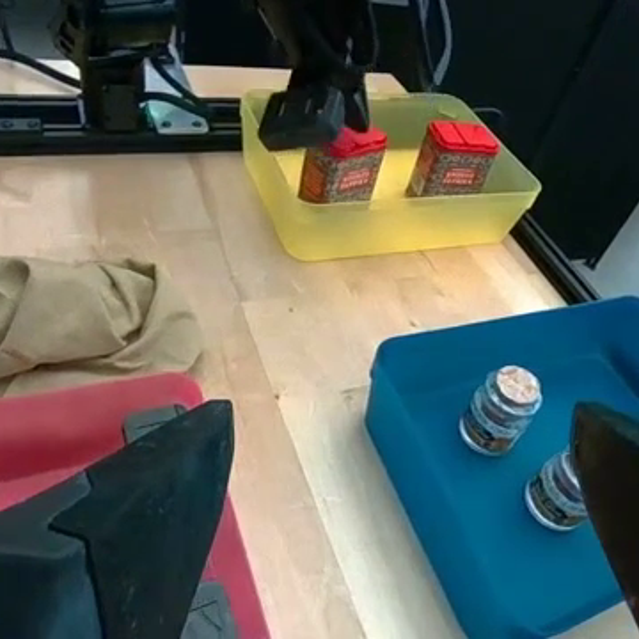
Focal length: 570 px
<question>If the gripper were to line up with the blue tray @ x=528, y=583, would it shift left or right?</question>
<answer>Hmm, right.</answer>
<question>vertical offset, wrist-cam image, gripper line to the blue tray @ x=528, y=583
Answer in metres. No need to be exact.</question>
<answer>0.21 m down in the wrist view.</answer>
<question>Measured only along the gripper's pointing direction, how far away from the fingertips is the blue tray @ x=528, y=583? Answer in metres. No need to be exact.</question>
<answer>About 0.17 m.</answer>
